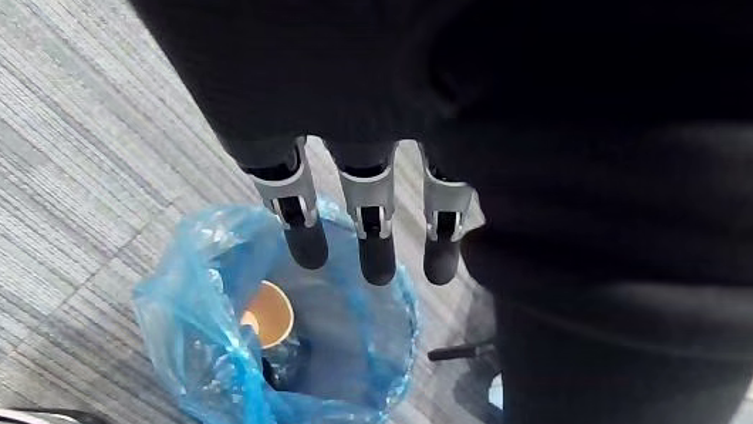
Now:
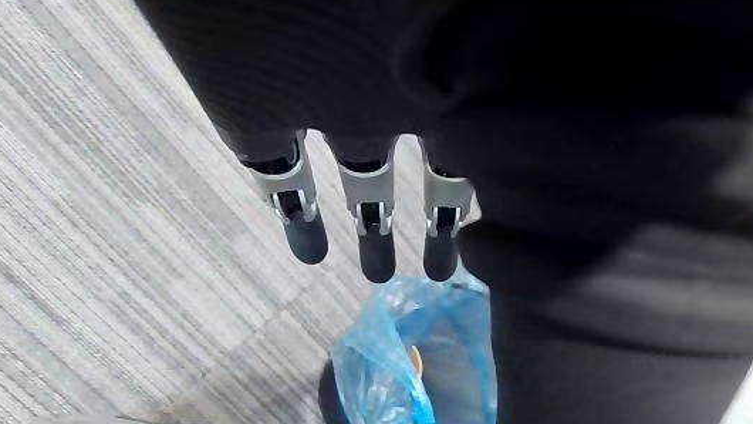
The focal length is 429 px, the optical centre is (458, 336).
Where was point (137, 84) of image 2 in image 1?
out of view
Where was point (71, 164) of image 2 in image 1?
out of view
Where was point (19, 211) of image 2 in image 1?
out of view
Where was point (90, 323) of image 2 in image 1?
out of view
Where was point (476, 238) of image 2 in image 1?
on the gripper
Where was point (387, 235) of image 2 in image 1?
on the gripper
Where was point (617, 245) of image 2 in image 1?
on the gripper
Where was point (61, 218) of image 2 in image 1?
out of view
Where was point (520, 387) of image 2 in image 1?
on the gripper
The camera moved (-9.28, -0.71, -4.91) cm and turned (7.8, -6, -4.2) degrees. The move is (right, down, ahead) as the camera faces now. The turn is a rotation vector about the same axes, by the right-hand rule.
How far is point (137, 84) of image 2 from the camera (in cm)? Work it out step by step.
In image 1: out of view, so can't triangulate
Depth by eye ≈ 52.3 cm
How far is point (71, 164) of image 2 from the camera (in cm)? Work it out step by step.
In image 1: out of view, so can't triangulate
Depth by eye ≈ 48.5 cm
